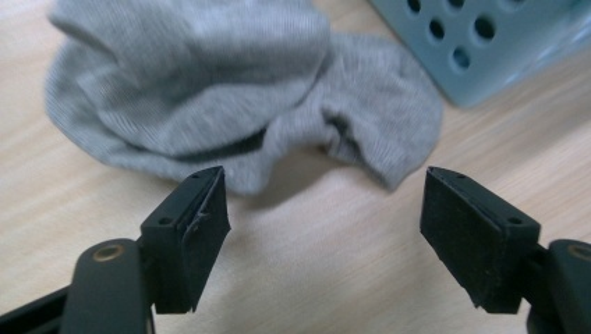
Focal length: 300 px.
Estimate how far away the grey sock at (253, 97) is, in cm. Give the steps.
True span ≈ 14.9 cm
Endpoints: (45, 97), (439, 97)
Apparent span = 439 − 45 = 394 px
Distance = focal length × true span / apparent span = 300 × 14.9 / 394 = 11.3 cm
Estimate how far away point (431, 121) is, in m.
0.13
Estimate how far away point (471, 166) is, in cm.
12.3
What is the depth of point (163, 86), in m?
0.10
